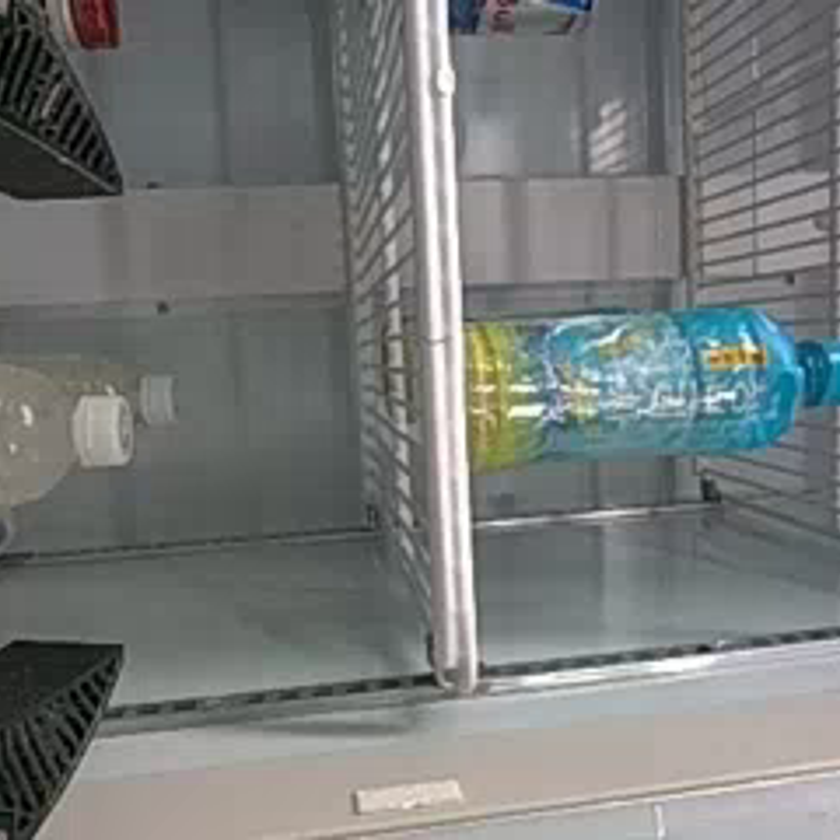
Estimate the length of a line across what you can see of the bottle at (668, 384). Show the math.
True size ~ 6.1 cm
Edge pixels: (664, 313), (673, 453)
Size in the image = sqrt((673 - 664)**2 + (453 - 313)**2) = 140 px
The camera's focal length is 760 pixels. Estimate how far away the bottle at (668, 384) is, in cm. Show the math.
Depth = focal length * true size / size in the image = 760 * 6.1 / 140 = 33.1 cm
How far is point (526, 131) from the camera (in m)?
0.63
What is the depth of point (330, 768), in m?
0.27
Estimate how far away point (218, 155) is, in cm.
59.7
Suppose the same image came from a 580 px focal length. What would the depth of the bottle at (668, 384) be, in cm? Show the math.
Depth = focal length * true size / size in the image = 580 * 6.1 / 140 = 25.3 cm
